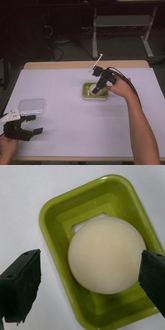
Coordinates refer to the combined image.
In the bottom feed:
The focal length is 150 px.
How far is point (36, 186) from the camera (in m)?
0.180
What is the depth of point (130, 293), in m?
0.149
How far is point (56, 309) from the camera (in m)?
0.168
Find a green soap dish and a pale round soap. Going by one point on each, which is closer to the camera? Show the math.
Green soap dish: at (54, 216), depth ≈ 15.1 cm
Pale round soap: at (105, 255), depth ≈ 12.4 cm
Depths: 12.4 < 15.1
Answer: pale round soap
